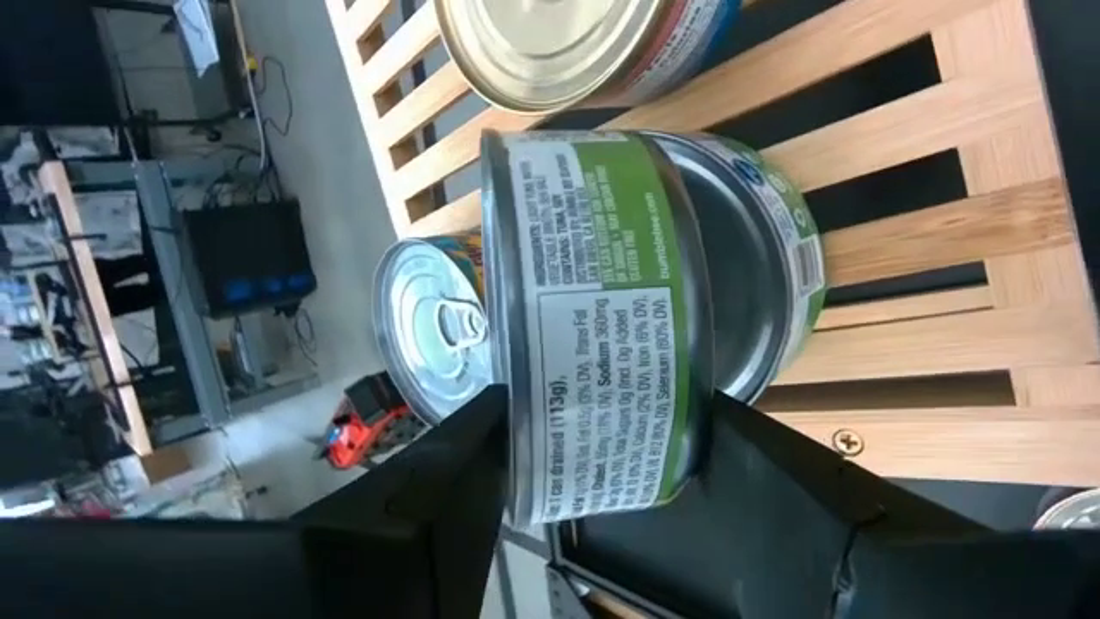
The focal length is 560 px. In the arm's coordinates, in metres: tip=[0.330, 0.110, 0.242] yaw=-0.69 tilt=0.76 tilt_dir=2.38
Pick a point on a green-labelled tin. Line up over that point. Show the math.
Green-labelled tin: at (645, 327)
Spot straight below the gripper: (606, 411)
Gap right in the picture ≈ 0.011 m
Gap up in the picture ≈ 0.021 m
Picture right, in the arm's axes = (cos(yaw), sin(yaw)) = (cos(-0.69), sin(-0.69)) = (0.771, -0.637)
Picture up, in the arm's axes = (-sin(yaw), cos(yaw)) = (0.637, 0.771)
Move = gap right × picture right + gap up × picture up = 0.011 × (0.771, -0.637) + 0.021 × (0.637, 0.771) = (0.022, 0.009) m
New position = tip + move = (0.330, 0.110) + (0.022, 0.009) = (0.352, 0.119) m
Length of the move = √(0.022² + 0.009²) = 0.024 m
Lined up before moving (within 0.02 m)? 0.024 ≥ 0.02, so no
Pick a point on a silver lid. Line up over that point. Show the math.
Silver lid: at (437, 327)
Spot straight below the gripper: (606, 411)
Gap right in the picture ≈ -0.125 m
Gap up in the picture ≈ -0.021 m (measured in the arm's xy plane; from this camera angle, the point appears above the landing spot)
Picture right, in the arm's axes = (cos(yaw), sin(yaw)) = (cos(-0.69), sin(-0.69)) = (0.771, -0.637)
Picture up, in the arm's axes = (-sin(yaw), cos(yaw)) = (0.637, 0.771)
Move = gap right × picture right + gap up × picture up = -0.125 × (0.771, -0.637) + (-0.021) × (0.637, 0.771) = (-0.110, 0.063) m
New position = tip + move = (0.330, 0.110) + (-0.110, 0.063) = (0.220, 0.173) m
Length of the move = √((-0.110)² + 0.063²) = 0.127 m
Lined up before moving (within 0.02 m)? 0.127 ≥ 0.02, so no
